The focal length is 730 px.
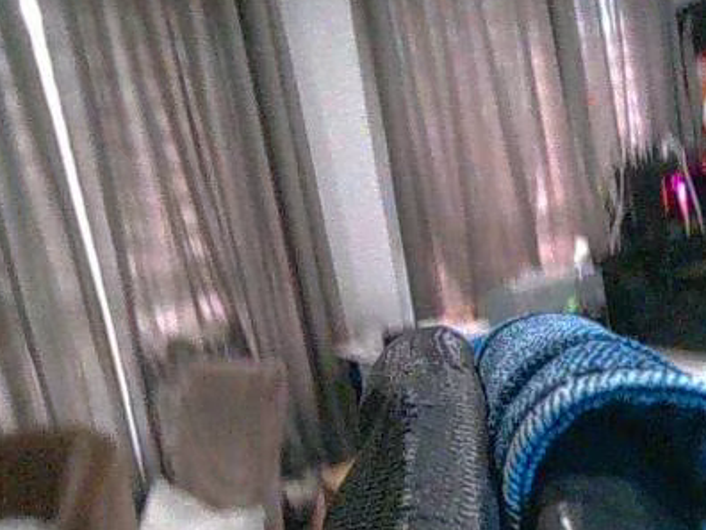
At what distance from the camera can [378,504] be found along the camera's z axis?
0.061 m

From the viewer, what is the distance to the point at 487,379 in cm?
8.0

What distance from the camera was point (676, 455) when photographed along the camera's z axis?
6.5 cm

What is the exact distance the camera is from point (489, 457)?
0.215 ft

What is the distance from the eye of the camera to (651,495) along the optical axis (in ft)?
0.203

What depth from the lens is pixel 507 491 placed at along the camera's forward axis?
6.3 centimetres

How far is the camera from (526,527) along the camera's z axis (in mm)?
61
